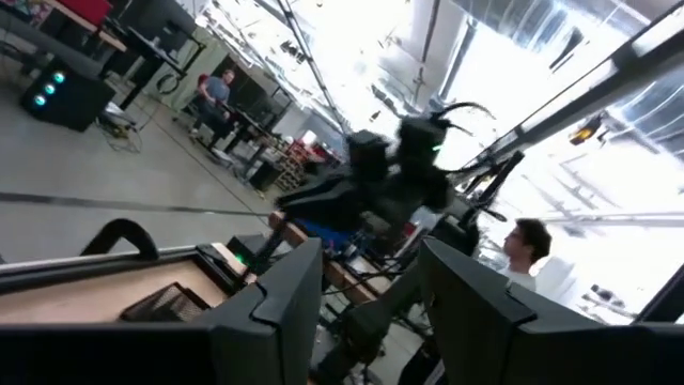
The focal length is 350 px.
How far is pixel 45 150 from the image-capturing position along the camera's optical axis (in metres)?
2.565

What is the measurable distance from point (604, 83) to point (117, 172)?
11.990 ft

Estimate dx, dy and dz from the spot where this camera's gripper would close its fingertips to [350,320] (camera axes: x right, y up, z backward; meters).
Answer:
(0.001, -0.230, -0.581)

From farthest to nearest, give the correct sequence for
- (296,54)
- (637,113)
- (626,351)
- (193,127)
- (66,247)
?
(193,127), (296,54), (637,113), (66,247), (626,351)

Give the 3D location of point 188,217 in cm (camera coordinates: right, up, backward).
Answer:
(-155.6, -22.3, -344.9)

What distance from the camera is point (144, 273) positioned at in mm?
563

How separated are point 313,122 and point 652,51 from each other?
4.606 metres

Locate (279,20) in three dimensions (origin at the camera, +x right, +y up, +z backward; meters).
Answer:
(-0.982, 2.645, -5.221)

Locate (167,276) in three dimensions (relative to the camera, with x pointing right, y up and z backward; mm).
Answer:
(-310, -142, -602)

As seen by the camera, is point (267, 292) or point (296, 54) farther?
point (296, 54)

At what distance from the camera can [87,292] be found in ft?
1.454

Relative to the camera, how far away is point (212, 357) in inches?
1.38

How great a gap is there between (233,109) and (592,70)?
5025mm

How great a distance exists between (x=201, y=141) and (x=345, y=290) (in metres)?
5.070

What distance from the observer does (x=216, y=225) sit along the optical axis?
3.794m

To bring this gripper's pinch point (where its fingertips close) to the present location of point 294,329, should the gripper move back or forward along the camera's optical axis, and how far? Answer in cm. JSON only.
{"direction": "back", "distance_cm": 4.2}

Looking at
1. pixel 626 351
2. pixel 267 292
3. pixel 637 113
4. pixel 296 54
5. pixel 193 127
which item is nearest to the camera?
pixel 626 351

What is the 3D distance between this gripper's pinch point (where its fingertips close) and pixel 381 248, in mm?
299

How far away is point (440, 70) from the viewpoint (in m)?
3.950

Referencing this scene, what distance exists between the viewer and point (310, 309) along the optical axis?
0.269ft

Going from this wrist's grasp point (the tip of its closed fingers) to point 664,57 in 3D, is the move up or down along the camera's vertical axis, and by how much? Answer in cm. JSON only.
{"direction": "up", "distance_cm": 56.1}

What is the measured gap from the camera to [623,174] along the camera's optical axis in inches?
119.65

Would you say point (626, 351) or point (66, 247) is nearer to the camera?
point (626, 351)

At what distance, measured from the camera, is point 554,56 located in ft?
7.168

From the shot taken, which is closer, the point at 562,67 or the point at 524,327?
the point at 524,327

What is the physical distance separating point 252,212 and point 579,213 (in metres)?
4.260

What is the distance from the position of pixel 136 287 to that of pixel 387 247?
39.2 centimetres
